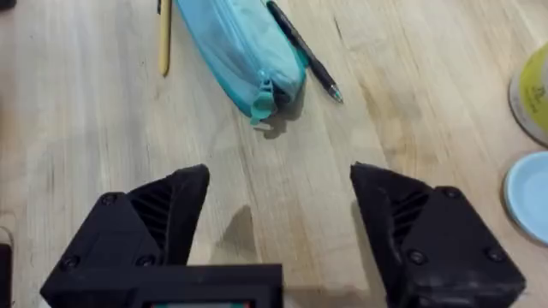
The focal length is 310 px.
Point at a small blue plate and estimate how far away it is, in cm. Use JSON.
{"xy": [526, 183], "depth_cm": 27.2}
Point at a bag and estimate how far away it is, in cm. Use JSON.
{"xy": [250, 55], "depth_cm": 25.4}
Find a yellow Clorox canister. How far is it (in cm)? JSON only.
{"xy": [529, 80], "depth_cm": 27.3}
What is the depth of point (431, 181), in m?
0.29
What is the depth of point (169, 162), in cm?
32.2
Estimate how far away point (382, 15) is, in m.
0.34
